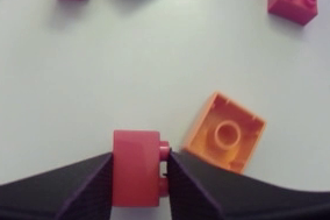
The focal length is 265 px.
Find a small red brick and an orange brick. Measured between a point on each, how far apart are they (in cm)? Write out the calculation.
Small red brick: at (136, 161), depth ≈ 12.0 cm
Orange brick: at (223, 133), depth ≈ 12.4 cm
Difference in the image plane ≈ 4.4 cm
Depth difference = 12.4 - 12.0 = 0.4 cm
Distance = sqrt(difference in the image plane^2 + depth difference^2) = sqrt(4.4^2 + 0.4^2) = 4.4 cm
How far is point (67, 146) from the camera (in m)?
0.139
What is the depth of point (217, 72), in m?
0.149
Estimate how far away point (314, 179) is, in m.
0.132
